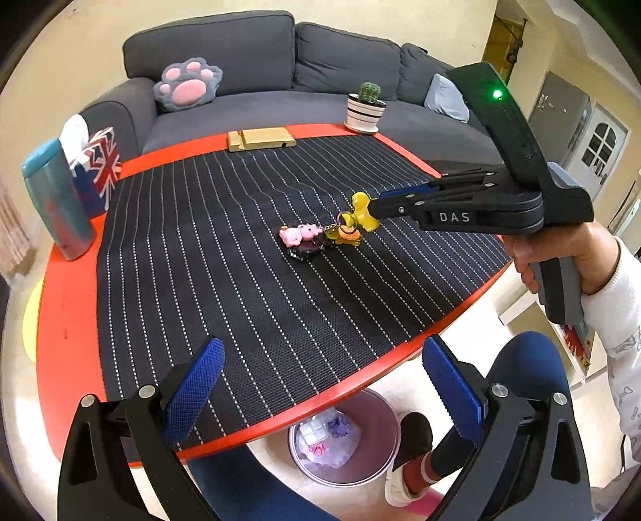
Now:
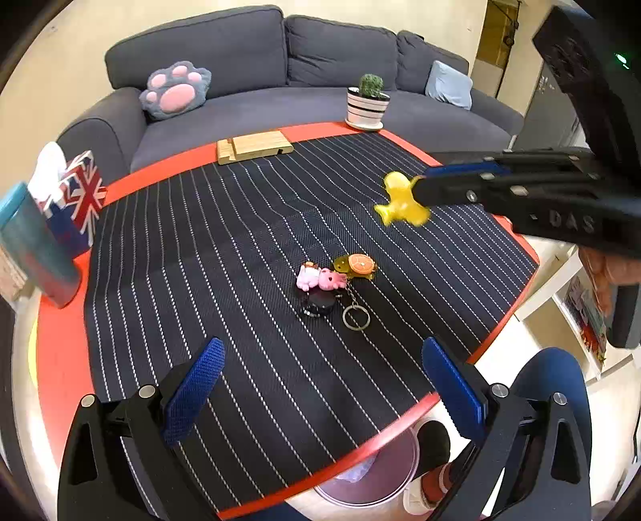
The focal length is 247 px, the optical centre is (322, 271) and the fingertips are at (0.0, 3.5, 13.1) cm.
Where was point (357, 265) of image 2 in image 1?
[345, 234]
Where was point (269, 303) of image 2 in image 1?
[268, 257]
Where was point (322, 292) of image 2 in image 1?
[311, 245]
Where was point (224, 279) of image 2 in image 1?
[231, 236]
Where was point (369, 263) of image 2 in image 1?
[356, 233]
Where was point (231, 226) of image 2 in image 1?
[239, 198]
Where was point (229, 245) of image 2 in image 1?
[237, 211]
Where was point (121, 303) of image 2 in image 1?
[135, 254]
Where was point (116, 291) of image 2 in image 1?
[131, 244]
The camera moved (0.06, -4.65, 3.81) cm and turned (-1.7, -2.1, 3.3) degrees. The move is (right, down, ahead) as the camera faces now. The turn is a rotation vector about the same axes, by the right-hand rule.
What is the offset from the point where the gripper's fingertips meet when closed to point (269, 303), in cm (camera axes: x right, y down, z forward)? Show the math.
Same point in image 1: (268, 257)
Lens distortion: small
Corrected for the turn = (268, 257) rotated by (1.7, 2.1, -3.3) degrees = (276, 253)
Shift in y = 253 - 303 = -50 px
Pixels from centre = 253 - 271 = -18 px
Depth = (focal length · move down - pixels from centre · move ahead) / shift = (247 · (-4.65) - (-18) · 3.81) / (-50) = (-1148.55 - (-68.58)) / (-50) = -1079.97 / (-50) = 21.6 cm
Right of the camera ≈ -4.8 cm
Down from the camera ≈ 2.8 cm
From the fingertips = (right, down, depth) - fingertips = (-4.8, 2.8, 21.6) - (0.0, 3.5, 13.1) = (-4.8, -0.7, 8.5) cm
Between the fingers? no
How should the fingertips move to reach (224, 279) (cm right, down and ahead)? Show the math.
Same point in image 1: (231, 236)
Lens distortion: small
Corrected for the turn = (231, 236) rotated by (1.7, 2.1, -3.3) degrees = (239, 234)
Shift in y = 234 - 279 = -45 px
Pixels from centre = 234 - 271 = -37 px
Depth = (focal length · move down - pixels from centre · move ahead) / shift = (247 · (-4.65) - (-37) · 3.81) / (-45) = (-1148.55 - (-140.97)) / (-45) = -1007.58 / (-45) = 22.4 cm
Right of the camera ≈ -9.4 cm
Down from the camera ≈ 0.8 cm
From the fingertips = (right, down, depth) - fingertips = (-9.4, 0.8, 22.4) - (0.0, 3.5, 13.1) = (-9.4, -2.7, 9.3) cm
Between the fingers? no
